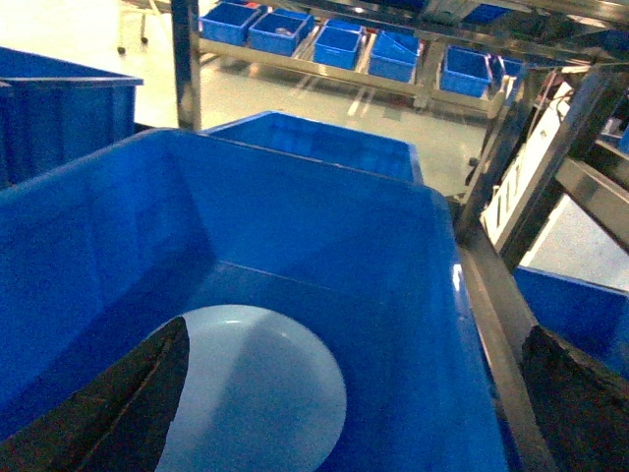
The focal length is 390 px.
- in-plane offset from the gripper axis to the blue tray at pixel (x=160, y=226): left 20.4 cm; down 14.5 cm
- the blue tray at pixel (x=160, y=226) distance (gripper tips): 41.8 cm
